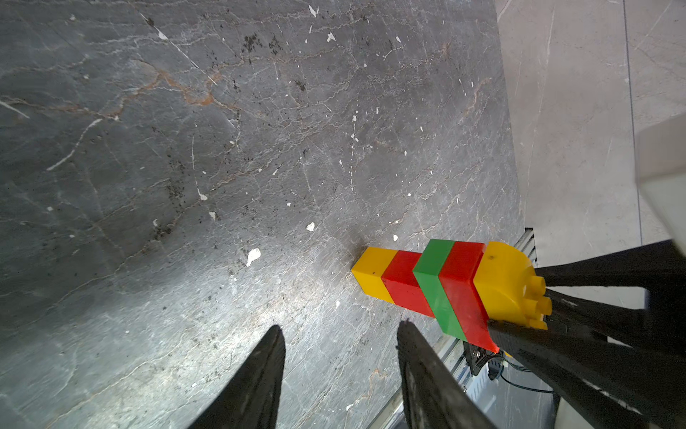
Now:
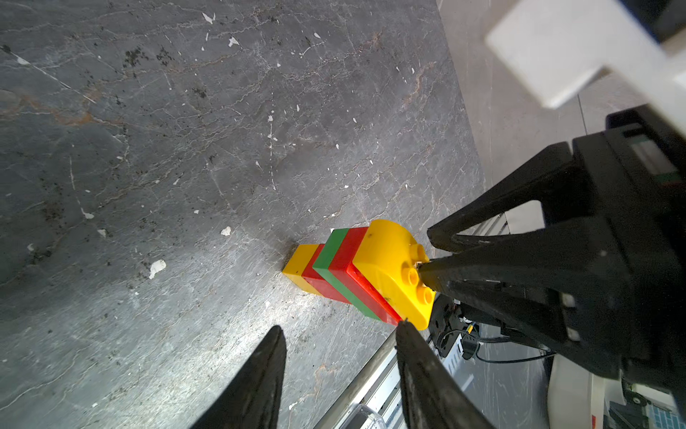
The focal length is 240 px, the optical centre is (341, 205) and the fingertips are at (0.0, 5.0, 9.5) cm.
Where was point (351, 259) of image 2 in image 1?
[471, 276]
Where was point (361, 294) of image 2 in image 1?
[465, 311]
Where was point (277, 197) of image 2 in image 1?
[353, 198]
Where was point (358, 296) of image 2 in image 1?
[455, 310]
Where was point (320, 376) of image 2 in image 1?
[374, 380]
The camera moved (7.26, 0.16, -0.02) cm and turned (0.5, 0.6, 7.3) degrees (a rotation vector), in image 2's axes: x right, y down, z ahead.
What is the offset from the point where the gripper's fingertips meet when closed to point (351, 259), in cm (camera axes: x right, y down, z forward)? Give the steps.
In image 1: (471, 276)
Lens distortion: small
Without the rotation = (471, 276) rotated by (-0.5, -0.6, -7.3) degrees = (476, 261)
Parallax in x = 476 − 351 = 125 px
Pixels from centre = 476 − 341 = 135 px
Depth = (focal length × move right − pixels from centre × move ahead) / parallax = (240 × 7.26 − 135 × (-0.02)) / 125 = (1742.4 − (-2.7)) / 125 = 1745.1 / 125 = 14.0 cm
Right of the camera ≈ 0.6 cm
Down from the camera ≈ 2.9 cm
From the fingertips = (right, down, depth) − fingertips = (0.6, 2.9, 14.0) − (0.0, 5.0, 9.5) = (0.6, -2.1, 4.5) cm
If I closed now, would that point be between the fingertips? no
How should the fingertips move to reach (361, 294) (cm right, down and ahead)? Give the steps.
In image 1: (465, 311)
Lens distortion: small
Without the rotation = (465, 311) rotated by (-0.5, -0.6, -7.3) degrees = (475, 296)
Parallax in x = 475 − 361 = 114 px
Pixels from centre = 475 − 341 = 134 px
Depth = (focal length × move right − pixels from centre × move ahead) / parallax = (240 × 7.26 − 134 × (-0.02)) / 114 = (1742.4 − (-2.68)) / 114 = 1745.08 / 114 = 15.3 cm
Right of the camera ≈ 1.2 cm
Down from the camera ≈ 5.3 cm
From the fingertips = (right, down, depth) − fingertips = (1.2, 5.3, 15.3) − (0.0, 5.0, 9.5) = (1.2, 0.3, 5.8) cm
If I closed now, would that point be between the fingertips? no
